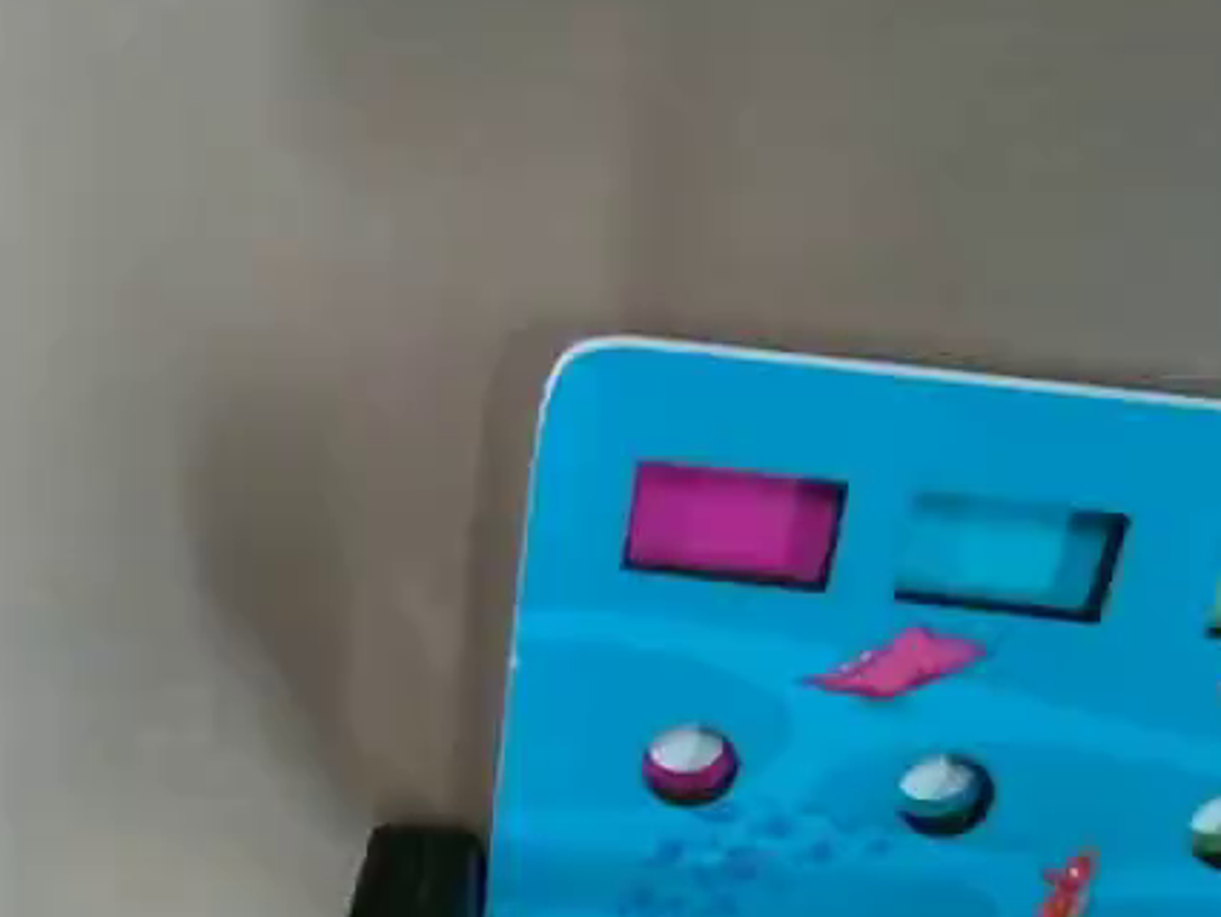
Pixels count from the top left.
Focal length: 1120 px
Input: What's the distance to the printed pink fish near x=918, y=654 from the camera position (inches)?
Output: 5.3 in
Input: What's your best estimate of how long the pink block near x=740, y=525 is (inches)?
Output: 1.0 in
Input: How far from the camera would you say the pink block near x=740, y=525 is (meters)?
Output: 0.132 m
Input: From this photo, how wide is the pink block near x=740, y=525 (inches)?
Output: 0.5 in
